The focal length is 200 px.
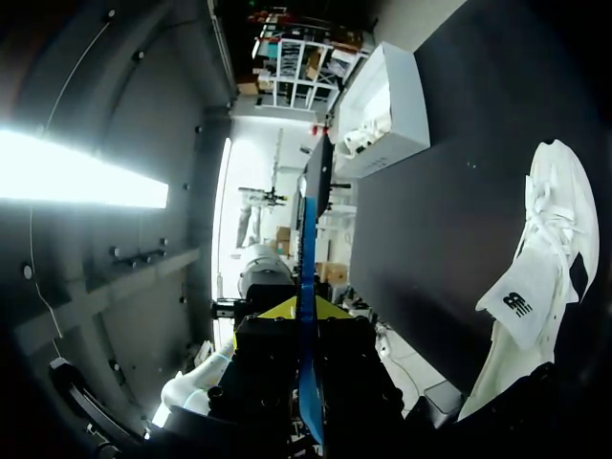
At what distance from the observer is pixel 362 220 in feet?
2.186

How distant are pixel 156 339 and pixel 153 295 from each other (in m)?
0.934

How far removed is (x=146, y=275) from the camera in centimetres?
222.2

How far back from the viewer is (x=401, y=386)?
1.128m

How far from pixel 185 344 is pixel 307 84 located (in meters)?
6.771

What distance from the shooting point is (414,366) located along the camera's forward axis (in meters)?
1.083

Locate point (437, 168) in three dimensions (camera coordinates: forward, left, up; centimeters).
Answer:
(31.9, -24.8, 10.8)

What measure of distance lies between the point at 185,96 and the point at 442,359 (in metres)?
4.966

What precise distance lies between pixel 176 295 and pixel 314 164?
4246 millimetres

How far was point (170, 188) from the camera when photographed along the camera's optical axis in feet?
11.065

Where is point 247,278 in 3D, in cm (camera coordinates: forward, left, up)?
(29.5, 9.3, -8.2)

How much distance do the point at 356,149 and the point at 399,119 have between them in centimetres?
20.9

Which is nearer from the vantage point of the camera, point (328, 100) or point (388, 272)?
point (388, 272)

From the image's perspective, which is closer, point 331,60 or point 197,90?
point 331,60

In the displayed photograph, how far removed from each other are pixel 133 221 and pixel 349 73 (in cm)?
443.7

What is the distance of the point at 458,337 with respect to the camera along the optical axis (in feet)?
0.705

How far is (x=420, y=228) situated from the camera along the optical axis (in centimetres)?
36.8

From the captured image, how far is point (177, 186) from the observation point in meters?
3.634

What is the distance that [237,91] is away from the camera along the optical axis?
4233 millimetres

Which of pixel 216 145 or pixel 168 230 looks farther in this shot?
pixel 216 145

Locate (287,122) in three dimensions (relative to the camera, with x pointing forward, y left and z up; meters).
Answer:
(4.655, 0.515, 2.598)

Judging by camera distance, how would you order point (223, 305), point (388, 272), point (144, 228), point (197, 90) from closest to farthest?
point (223, 305)
point (388, 272)
point (144, 228)
point (197, 90)

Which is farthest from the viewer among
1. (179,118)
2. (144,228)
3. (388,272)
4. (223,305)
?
(179,118)
